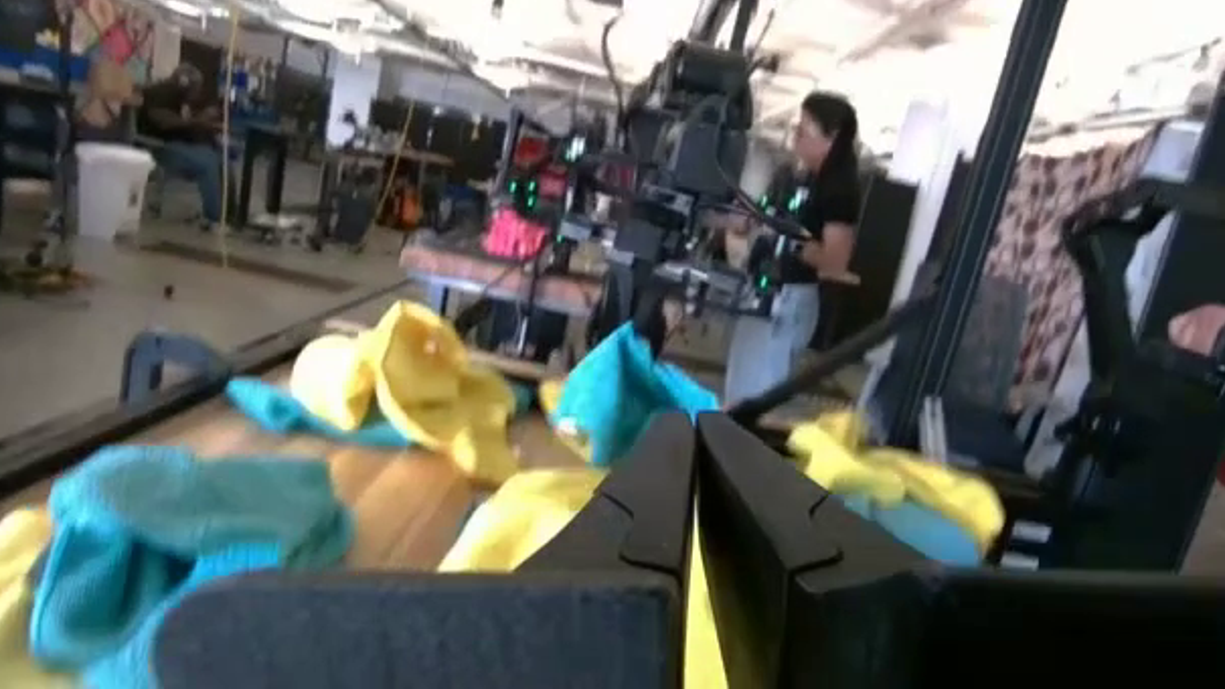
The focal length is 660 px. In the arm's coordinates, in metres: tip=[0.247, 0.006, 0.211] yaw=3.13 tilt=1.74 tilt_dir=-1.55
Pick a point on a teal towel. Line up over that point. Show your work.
Teal towel: pixel (173, 519)
Spot straight below the gripper: below the picture
Error right in the picture ≈ -0.190 m
Error up in the picture ≈ 0.160 m
Picture right, in the arm's axes = (cos(yaw), sin(yaw)) = (cos(3.13), sin(3.13)) = (-1.000, 0.012)
Picture up, in the arm's axes = (-sin(yaw), cos(yaw)) = (-0.012, -1.000)
Move = error right × picture right + error up × picture up = -0.190 × (-1.000, 0.012) + 0.160 × (-0.012, -1.000) = (0.188, -0.162) m
Goal = tip + move = (0.247, 0.006) + (0.188, -0.162) = (0.435, -0.156) m
Length of the move = √(0.188² + (-0.162)²) = 0.248 m
Lined up already (within 0.02 m)? 0.248 ≥ 0.02, so no
